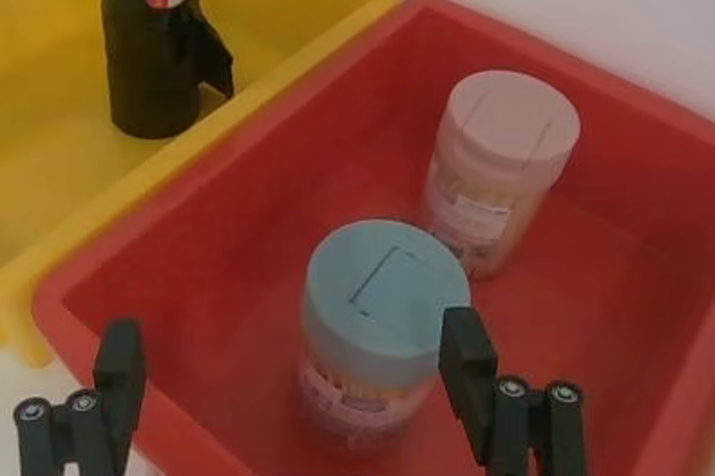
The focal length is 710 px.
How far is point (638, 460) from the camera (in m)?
0.20
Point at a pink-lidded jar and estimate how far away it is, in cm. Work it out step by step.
Location: (502, 163)
Edges: (435, 142), (544, 200)
Apparent size = √((544 - 435)² + (200 - 142)²) = 123 px
True size ≈ 4.7 cm
Distance = focal length × true size / apparent size = 710 × 4.7 / 123 = 27.1 cm
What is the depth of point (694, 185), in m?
0.30
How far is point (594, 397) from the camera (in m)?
0.28
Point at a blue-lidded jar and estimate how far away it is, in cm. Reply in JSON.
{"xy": [386, 326], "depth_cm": 20.5}
